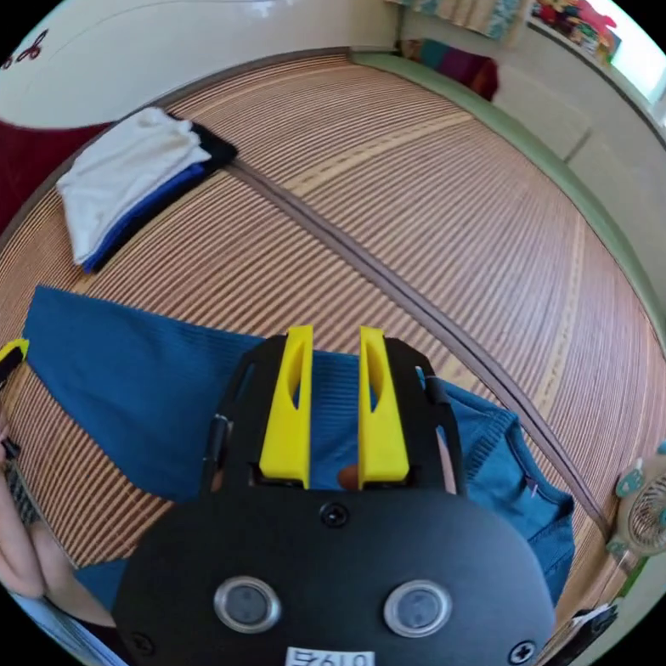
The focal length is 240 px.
Question: Which is farther out, the spot at pixel column 194, row 337 or the spot at pixel column 314, row 250?
Answer: The spot at pixel column 314, row 250, I'd say.

Question: Which is farther out, the spot at pixel column 431, row 265 or the spot at pixel column 234, row 324?
Answer: The spot at pixel column 431, row 265, I'd say.

Question: Which is farther out, the spot at pixel column 395, row 219 or the spot at pixel column 389, row 140?
Answer: The spot at pixel column 389, row 140, I'd say.

Question: Quick one: depth of the spot at pixel column 508, row 252? A rough figure will do.
Answer: Roughly 372 millimetres from the viewpoint.

Question: Roughly how far is the spot at pixel column 234, row 324 from the spot at pixel column 194, row 337 in the actual scene? A rough figure will do.
Answer: They're about 52 millimetres apart.

Question: How far is the spot at pixel column 431, row 265 from the spot at pixel column 395, row 219? A rough figure will do.
Answer: Close to 98 millimetres.

